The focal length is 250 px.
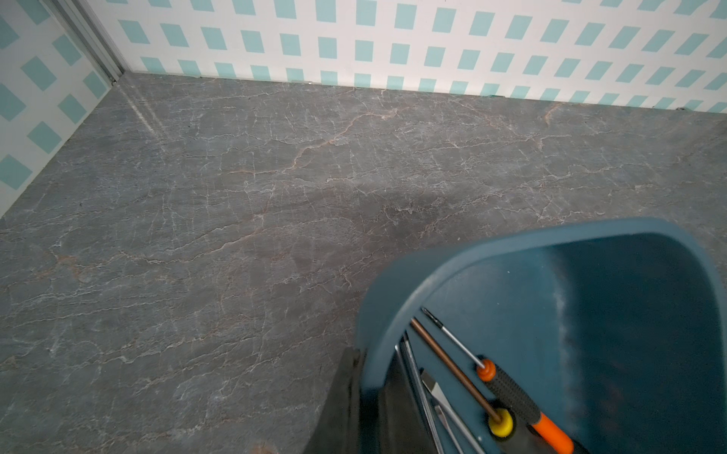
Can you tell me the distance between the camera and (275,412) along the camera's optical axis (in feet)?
0.656

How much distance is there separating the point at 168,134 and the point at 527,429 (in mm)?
473

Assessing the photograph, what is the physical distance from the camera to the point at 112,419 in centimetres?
19.1

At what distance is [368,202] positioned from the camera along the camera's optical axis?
12.28 inches

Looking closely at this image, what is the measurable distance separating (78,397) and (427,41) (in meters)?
0.562

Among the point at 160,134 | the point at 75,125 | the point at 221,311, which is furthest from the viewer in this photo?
the point at 75,125

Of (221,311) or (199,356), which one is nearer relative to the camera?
(199,356)

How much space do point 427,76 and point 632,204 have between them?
1.168 feet

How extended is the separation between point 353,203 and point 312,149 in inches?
4.03

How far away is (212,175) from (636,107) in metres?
0.722

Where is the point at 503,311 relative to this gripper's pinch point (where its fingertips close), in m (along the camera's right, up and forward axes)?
(0.089, -0.004, 0.068)

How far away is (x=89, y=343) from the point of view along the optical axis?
0.215 m

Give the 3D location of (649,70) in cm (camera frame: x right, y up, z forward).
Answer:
(50.4, 25.1, 44.9)

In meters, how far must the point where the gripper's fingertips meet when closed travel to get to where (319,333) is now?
0.150

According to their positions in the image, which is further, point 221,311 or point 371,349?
point 221,311

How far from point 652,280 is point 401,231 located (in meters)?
0.197

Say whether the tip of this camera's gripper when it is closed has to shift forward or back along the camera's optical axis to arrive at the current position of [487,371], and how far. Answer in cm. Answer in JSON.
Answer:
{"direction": "forward", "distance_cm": 5.5}

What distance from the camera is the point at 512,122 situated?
41.7 cm

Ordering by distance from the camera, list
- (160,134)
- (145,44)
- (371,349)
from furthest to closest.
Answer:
1. (145,44)
2. (160,134)
3. (371,349)

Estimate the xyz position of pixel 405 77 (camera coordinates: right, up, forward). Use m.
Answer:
(0.071, 0.243, 0.458)

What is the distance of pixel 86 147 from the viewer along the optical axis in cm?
32.3

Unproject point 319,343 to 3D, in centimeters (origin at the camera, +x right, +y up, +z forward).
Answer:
(-4.1, -10.3, 22.8)

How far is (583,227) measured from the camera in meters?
0.091

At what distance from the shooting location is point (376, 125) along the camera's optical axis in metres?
0.387

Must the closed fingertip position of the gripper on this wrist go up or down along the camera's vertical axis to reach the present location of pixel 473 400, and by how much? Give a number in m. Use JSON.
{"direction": "down", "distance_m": 0.050}

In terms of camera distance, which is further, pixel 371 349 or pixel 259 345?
pixel 259 345

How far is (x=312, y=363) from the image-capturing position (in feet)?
0.719
